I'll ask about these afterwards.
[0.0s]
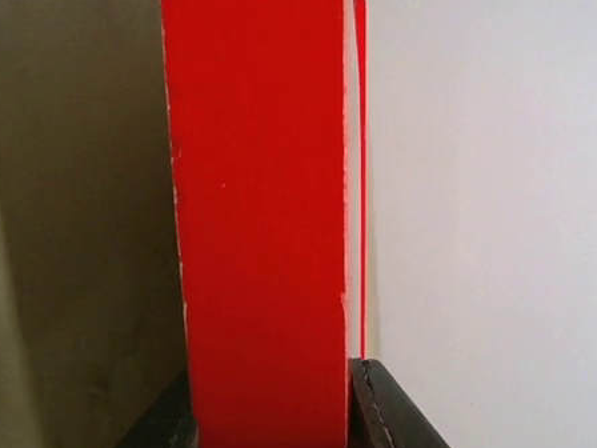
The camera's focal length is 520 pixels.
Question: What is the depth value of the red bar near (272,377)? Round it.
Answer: 7 cm

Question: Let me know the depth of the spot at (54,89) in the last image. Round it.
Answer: 14 cm

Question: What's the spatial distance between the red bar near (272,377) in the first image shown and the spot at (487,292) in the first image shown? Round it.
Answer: 60 cm

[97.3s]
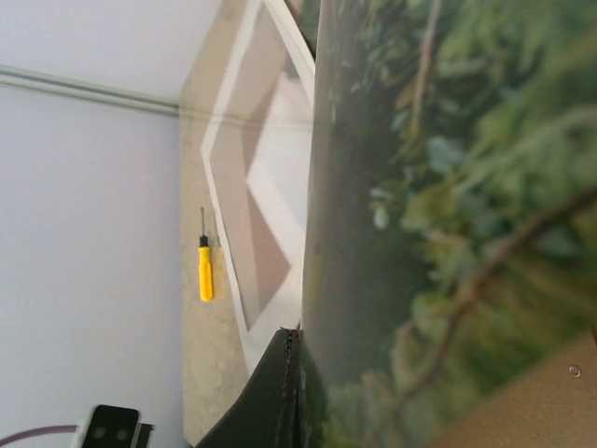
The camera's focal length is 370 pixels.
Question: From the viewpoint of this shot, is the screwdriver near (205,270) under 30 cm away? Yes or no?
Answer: no

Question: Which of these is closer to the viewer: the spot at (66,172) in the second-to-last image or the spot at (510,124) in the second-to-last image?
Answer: the spot at (66,172) in the second-to-last image

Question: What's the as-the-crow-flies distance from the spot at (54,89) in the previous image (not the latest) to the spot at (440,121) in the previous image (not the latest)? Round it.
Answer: 51 cm

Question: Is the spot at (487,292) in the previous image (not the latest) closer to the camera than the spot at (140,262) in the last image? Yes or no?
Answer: yes

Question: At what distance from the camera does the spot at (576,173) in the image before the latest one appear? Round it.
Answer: 56 cm

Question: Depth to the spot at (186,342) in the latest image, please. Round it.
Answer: 68 cm

